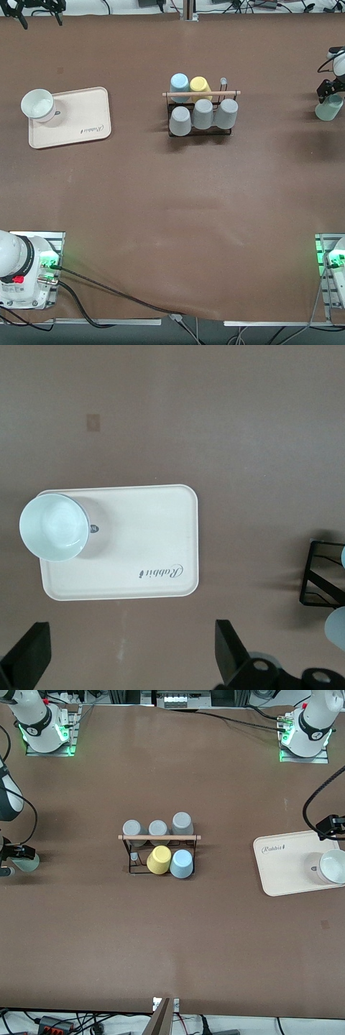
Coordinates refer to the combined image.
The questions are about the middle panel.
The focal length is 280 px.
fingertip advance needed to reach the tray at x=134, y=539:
15in
